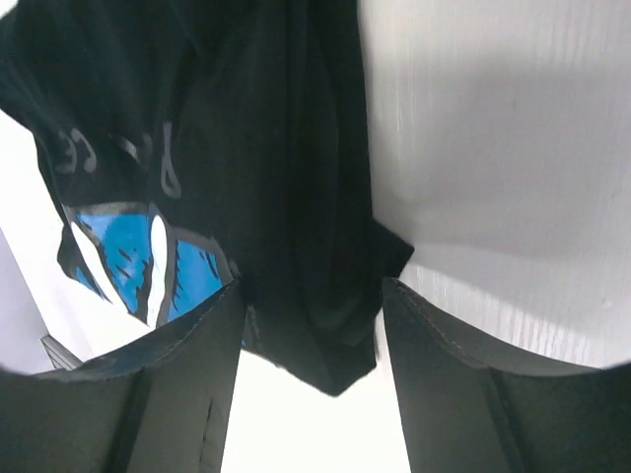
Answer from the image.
Not the pixel distance, the real one: how far is the spot at pixel (421, 202) from the shirt at (286, 177)? Give it in inches. Use a full sentence.
Answer: From the spot at pixel (421, 202) to the shirt at (286, 177) it is 2 inches.
Tell me the distance between the camera and the spot at pixel (79, 176). Give it in inches. Use a full sentence.
Answer: From the viewpoint of this photo, the spot at pixel (79, 176) is 8 inches away.
The spot at pixel (498, 78) is how far from the spot at pixel (552, 244)? Give it in inches. Use a full sentence.
Answer: Going straight from the spot at pixel (552, 244) to the spot at pixel (498, 78) covers 2 inches.
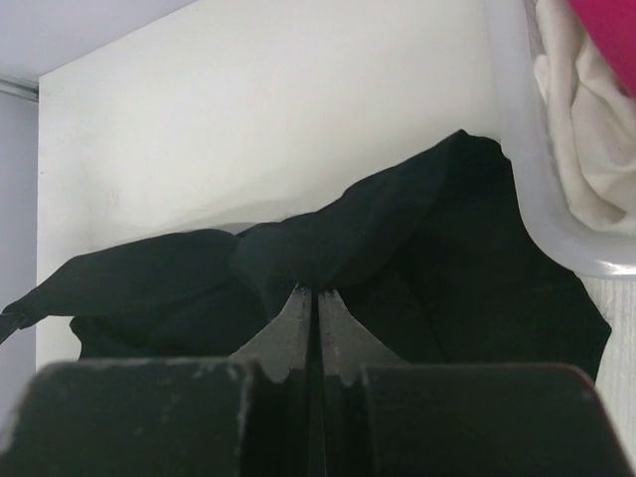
Not the pixel distance, the real one: how far is the spot at pixel (575, 67) from the spot at pixel (581, 305)? Give it in inches. Use a full sentence.
Answer: From the spot at pixel (575, 67) to the spot at pixel (581, 305) it is 6 inches.
Tell me the distance between the camera and the white t-shirt at (586, 179). Give it in inches. Use a full sentence.
Answer: From the viewpoint of this photo, the white t-shirt at (586, 179) is 7 inches away.
The white t-shirt at (586, 179) is how far from the spot at pixel (470, 139)? Give it in inches. Use a full sentence.
Answer: Going straight from the spot at pixel (470, 139) to the white t-shirt at (586, 179) covers 4 inches.
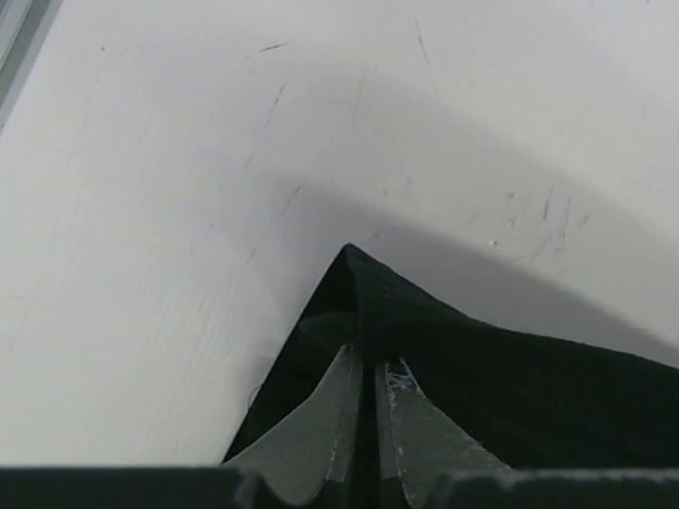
Not the pixel distance, the real one: how far is the spot at pixel (69, 316) from the spot at pixel (421, 140)? Give it in inches. Use a full sentence.
Answer: From the spot at pixel (69, 316) to the spot at pixel (421, 140) it is 8 inches.
Tell me the distance between the camera and the spot at pixel (319, 401). Give it in inches. Use a full sentence.
Answer: From the viewpoint of this photo, the spot at pixel (319, 401) is 4 inches away.
The spot at pixel (256, 34) is how far from the spot at pixel (319, 401)? Give it in inches. Use a full sentence.
Answer: Going straight from the spot at pixel (319, 401) to the spot at pixel (256, 34) covers 10 inches.
